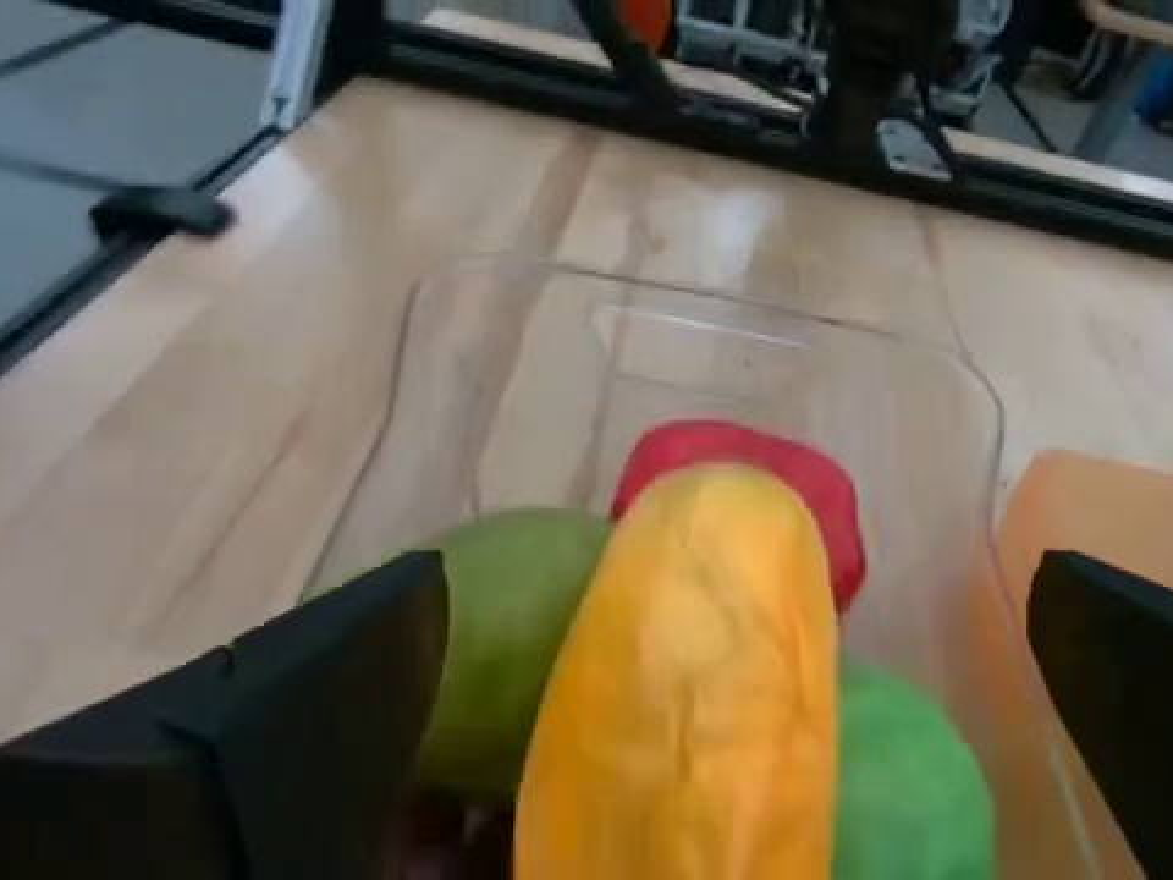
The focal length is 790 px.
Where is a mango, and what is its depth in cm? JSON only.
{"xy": [685, 744], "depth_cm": 11.6}
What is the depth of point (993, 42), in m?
1.95
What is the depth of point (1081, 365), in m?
0.46
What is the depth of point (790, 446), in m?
0.25
